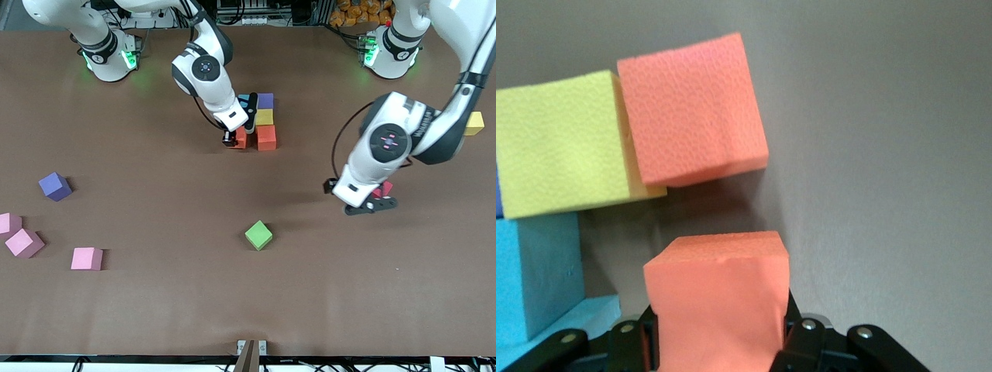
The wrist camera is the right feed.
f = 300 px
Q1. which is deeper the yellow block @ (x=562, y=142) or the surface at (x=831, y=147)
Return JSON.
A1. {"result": "surface at (x=831, y=147)"}

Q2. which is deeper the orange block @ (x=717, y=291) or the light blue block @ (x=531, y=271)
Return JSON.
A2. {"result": "light blue block"}

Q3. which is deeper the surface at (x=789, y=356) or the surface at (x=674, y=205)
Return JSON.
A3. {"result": "surface at (x=674, y=205)"}

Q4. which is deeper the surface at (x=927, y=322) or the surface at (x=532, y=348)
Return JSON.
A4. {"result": "surface at (x=927, y=322)"}

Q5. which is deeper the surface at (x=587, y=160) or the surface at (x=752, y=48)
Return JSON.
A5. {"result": "surface at (x=752, y=48)"}

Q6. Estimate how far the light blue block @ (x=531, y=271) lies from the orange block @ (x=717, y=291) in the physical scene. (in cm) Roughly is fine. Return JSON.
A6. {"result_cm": 10}

